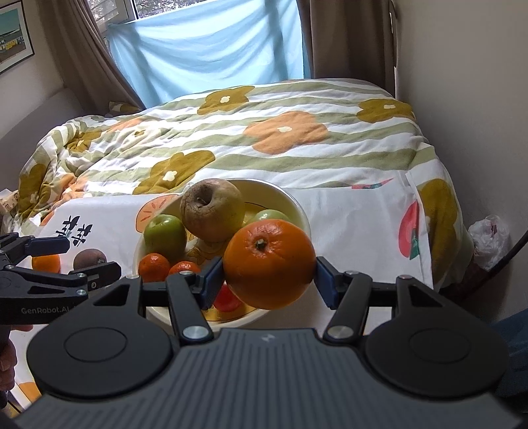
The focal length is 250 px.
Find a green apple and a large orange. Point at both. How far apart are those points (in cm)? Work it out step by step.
Green apple: pixel (164, 234), depth ≈ 25.0 cm
Large orange: pixel (270, 256), depth ≈ 11.9 cm
Offset in the image plane ≈ 11.4 cm
Depth offset = 25.0 − 11.9 = 13.1 cm
Straight-line distance = √(offset in the image plane² + depth offset²) = √(11.4² + 13.1²) = 17.4 cm
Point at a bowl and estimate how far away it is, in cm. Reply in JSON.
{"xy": [259, 194], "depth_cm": 31.2}
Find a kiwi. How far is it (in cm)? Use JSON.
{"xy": [86, 258], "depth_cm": 26.4}
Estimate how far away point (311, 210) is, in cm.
30.9
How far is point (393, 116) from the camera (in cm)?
74.2
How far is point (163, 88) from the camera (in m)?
1.50
